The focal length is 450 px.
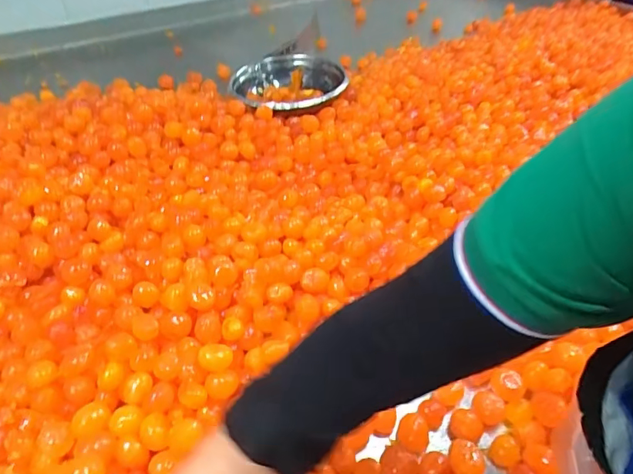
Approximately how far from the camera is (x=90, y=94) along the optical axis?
90.5cm

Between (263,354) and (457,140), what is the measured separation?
0.550 m

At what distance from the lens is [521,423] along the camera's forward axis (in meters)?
0.436

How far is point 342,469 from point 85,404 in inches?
9.90

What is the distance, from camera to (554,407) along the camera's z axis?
1.402ft

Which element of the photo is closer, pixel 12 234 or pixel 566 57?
pixel 12 234

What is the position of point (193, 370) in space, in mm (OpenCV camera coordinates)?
(-118, 128, 434)

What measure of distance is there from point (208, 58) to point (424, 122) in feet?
2.245

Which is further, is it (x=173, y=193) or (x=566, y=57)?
(x=566, y=57)

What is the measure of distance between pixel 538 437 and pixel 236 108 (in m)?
0.679

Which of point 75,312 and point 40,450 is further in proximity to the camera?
point 75,312

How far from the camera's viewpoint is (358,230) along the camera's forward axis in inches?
25.13

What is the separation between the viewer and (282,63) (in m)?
0.969

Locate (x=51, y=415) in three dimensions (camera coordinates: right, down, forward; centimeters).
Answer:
(-24.9, 16.7, 42.5)

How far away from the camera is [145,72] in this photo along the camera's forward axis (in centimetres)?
128.7

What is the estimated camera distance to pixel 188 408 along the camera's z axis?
0.419 m

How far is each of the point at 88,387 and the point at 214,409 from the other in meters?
0.130

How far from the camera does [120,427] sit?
0.394m

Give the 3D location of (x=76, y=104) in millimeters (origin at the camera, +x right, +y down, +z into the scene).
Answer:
(-398, -220, 749)

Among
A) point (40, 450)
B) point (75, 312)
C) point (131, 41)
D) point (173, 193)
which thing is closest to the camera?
point (40, 450)

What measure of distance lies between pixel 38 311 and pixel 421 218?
1.628 feet

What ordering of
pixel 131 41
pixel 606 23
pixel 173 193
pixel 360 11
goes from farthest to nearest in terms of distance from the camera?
pixel 360 11, pixel 606 23, pixel 131 41, pixel 173 193

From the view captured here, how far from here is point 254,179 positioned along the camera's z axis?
0.697 metres
